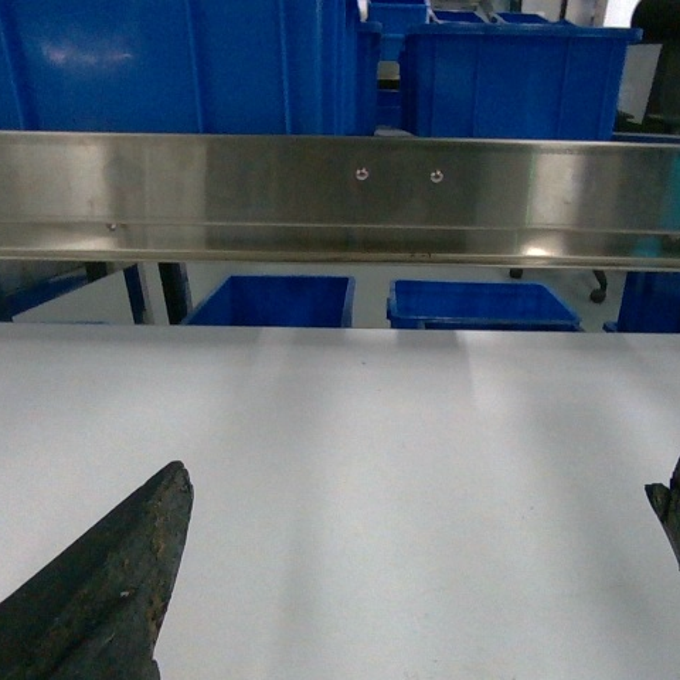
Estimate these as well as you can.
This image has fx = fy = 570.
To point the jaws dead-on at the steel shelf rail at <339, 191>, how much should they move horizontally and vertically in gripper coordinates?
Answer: left 4.1 centimeters, down 4.8 centimeters
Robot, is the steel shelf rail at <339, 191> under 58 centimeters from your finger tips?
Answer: yes
